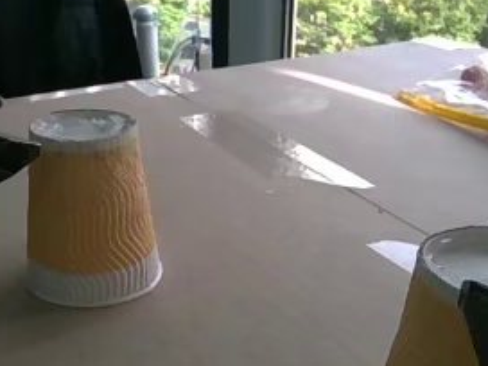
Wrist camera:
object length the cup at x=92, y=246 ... 10 centimeters
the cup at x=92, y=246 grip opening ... 6 centimeters
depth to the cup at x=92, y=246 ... 35 centimeters
